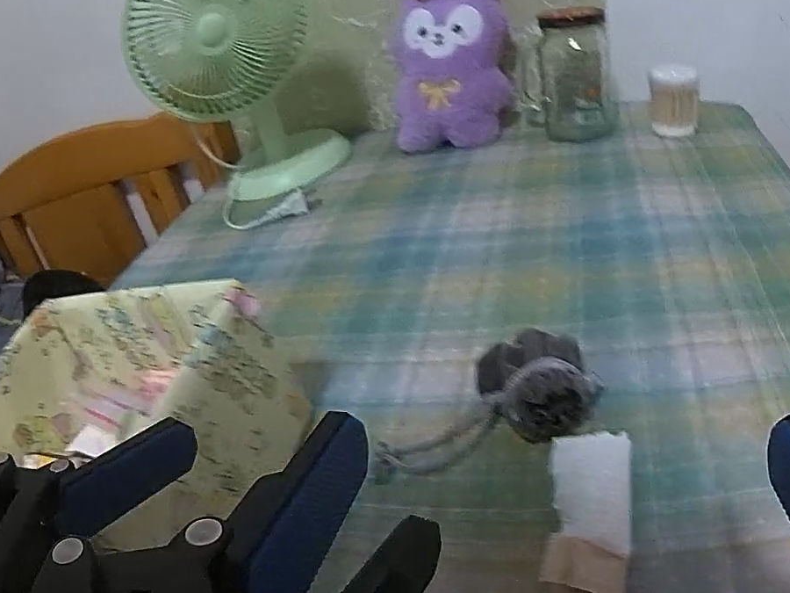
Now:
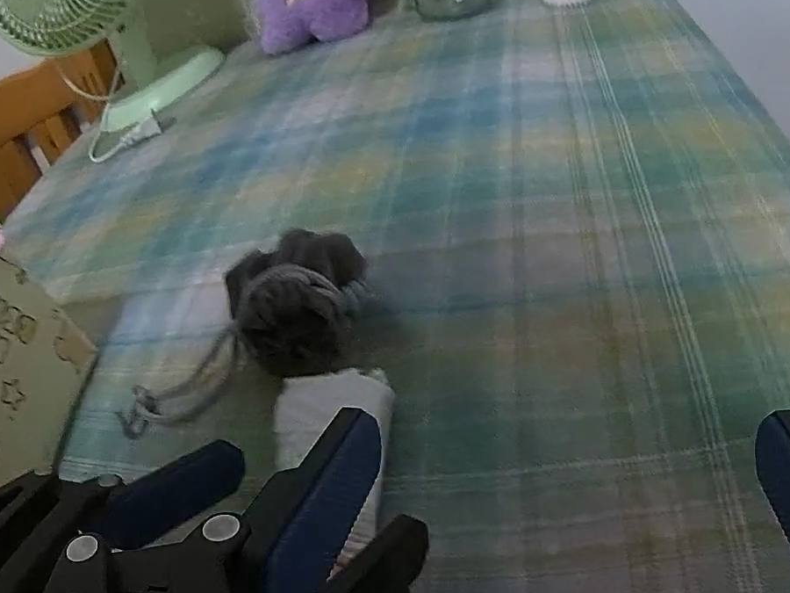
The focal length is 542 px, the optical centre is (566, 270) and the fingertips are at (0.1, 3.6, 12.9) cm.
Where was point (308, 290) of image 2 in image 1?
[571, 376]
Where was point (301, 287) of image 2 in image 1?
[566, 374]
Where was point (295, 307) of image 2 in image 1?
[562, 388]
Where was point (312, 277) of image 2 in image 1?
[567, 367]
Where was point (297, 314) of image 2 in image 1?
[562, 394]
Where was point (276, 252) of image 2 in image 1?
[526, 346]
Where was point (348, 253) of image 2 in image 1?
[576, 350]
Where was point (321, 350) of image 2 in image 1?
[574, 419]
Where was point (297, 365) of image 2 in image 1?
[555, 429]
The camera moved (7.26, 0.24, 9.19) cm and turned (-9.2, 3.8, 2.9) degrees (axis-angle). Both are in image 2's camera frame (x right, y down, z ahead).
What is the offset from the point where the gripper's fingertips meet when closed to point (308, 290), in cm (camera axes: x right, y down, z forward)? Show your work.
Same point in image 1: (571, 376)
Lens distortion: too large to triangulate
Depth ≈ 16.6 cm
Right of the camera ≈ -8.6 cm
Down from the camera ≈ 0.7 cm
From the fingertips = (right, down, depth) - fingertips = (-8.6, 0.7, 16.6) - (0.1, 3.6, 12.9) = (-8.7, -2.9, 3.7) cm
Between the fingers? no
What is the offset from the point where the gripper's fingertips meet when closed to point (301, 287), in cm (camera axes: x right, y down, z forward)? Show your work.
Same point in image 1: (566, 374)
Lens distortion: too large to triangulate
Depth ≈ 16.5 cm
Right of the camera ≈ -8.8 cm
Down from the camera ≈ 0.6 cm
From the fingertips = (right, down, depth) - fingertips = (-8.8, 0.6, 16.5) - (0.1, 3.6, 12.9) = (-8.9, -3.0, 3.6) cm
Between the fingers? no
